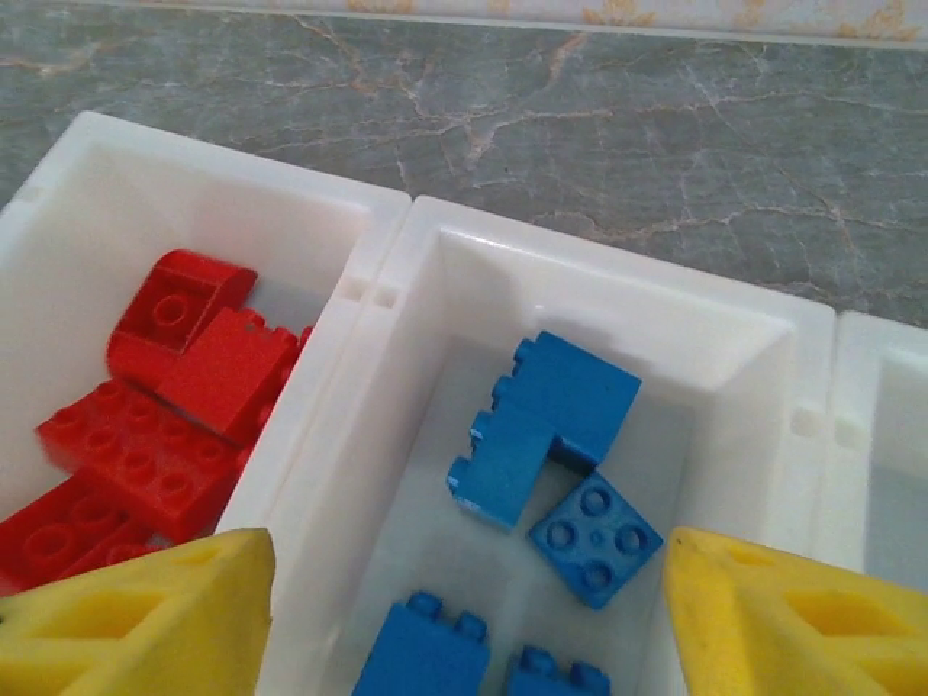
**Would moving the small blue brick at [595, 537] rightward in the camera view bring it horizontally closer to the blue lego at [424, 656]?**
no

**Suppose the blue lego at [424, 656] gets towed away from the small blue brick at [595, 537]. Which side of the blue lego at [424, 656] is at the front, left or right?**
left

